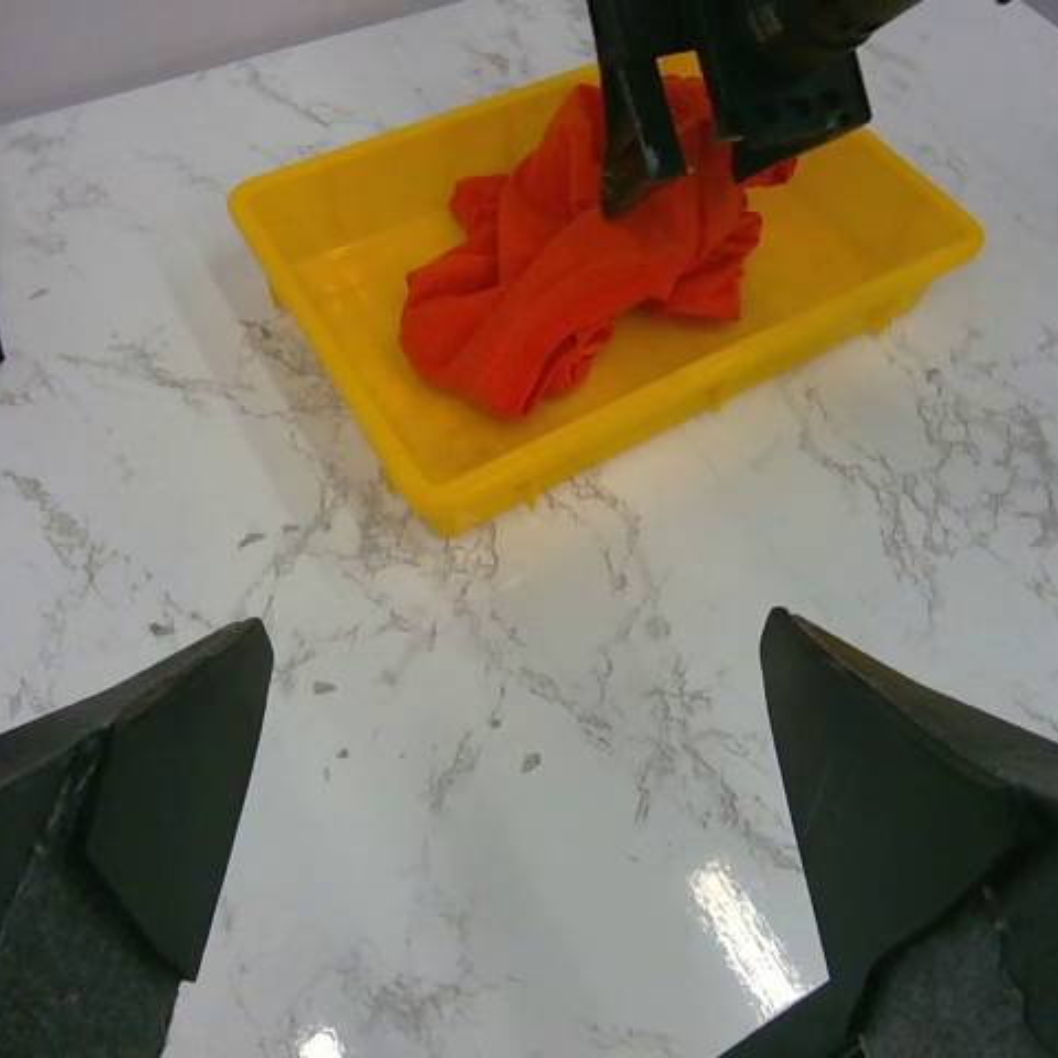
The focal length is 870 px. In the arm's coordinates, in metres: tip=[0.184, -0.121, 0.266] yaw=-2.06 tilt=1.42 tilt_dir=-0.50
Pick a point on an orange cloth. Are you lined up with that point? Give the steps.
Orange cloth: pixel (505, 318)
Where the gripper would land if lowered vertically: (494, 884)
Offset right in the picture: about 0.001 m
Offset up in the picture: about 0.266 m
Picture right, in the arm's axes = (cos(yaw), sin(yaw)) = (cos(-2.06), sin(-2.06)) = (-0.470, -0.883)
Picture up, in the arm's axes = (-sin(yaw), cos(yaw)) = (0.883, -0.470)
Move = offset right * picture right + offset up * picture up = 0.001 * (-0.470, -0.883) + 0.266 * (0.883, -0.470) = (0.234, -0.126) m
Target = tip + move = (0.184, -0.121) + (0.234, -0.126) = (0.418, -0.247) m
Length of the move = sqrt(0.234^2 + (-0.126)^2) = 0.266 m
Lined up (within 0.02 m)? 0.266 >= 0.02, so no
